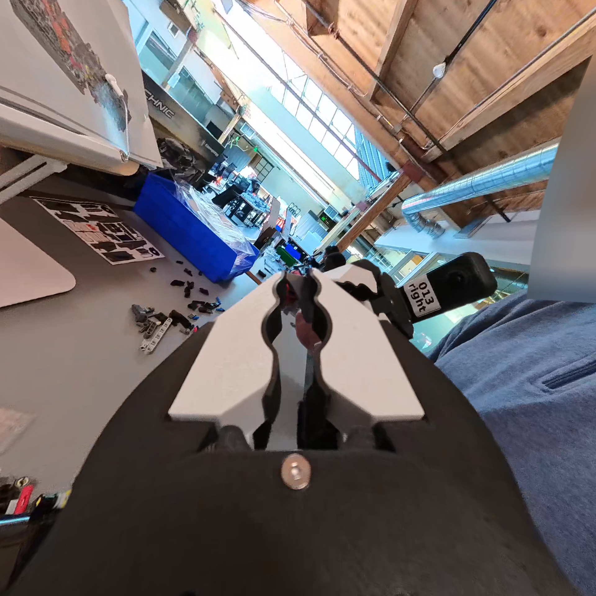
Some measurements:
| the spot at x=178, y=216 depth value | 0.593 metres |
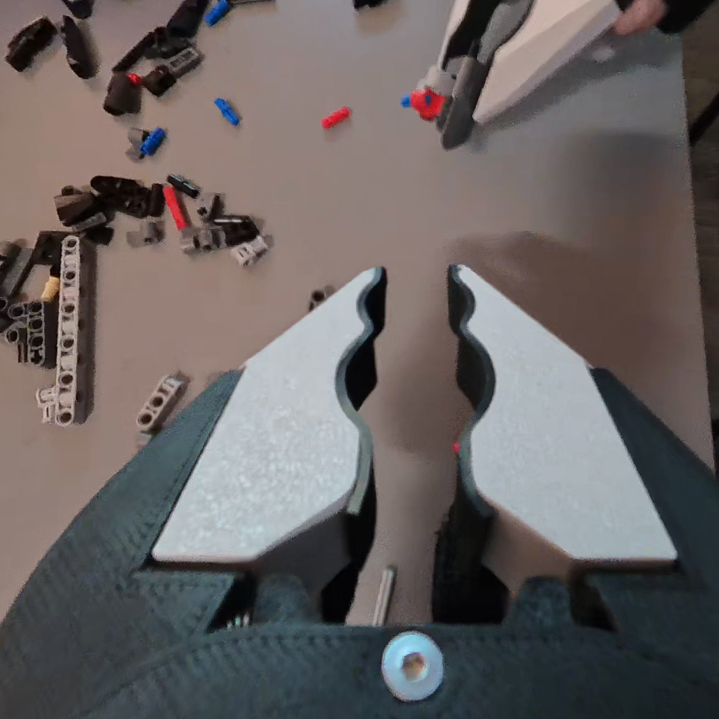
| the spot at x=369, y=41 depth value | 0.261 metres |
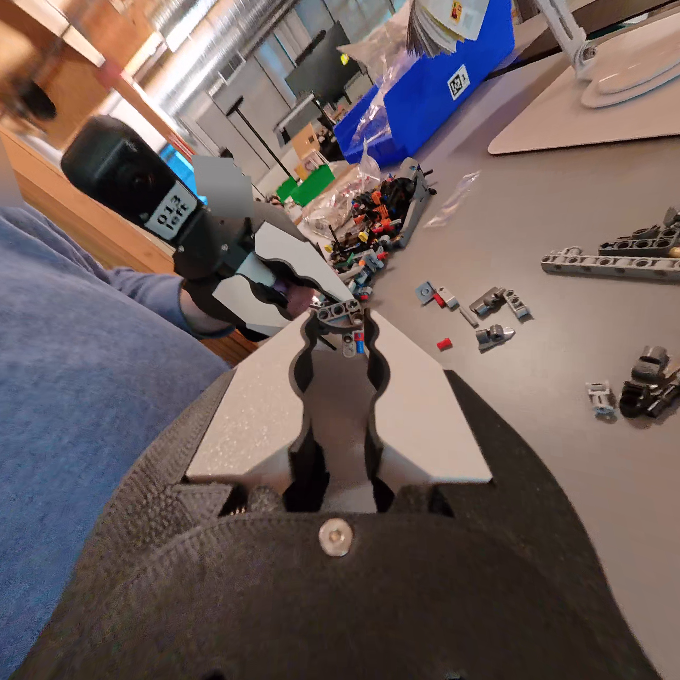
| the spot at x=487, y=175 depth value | 0.317 metres |
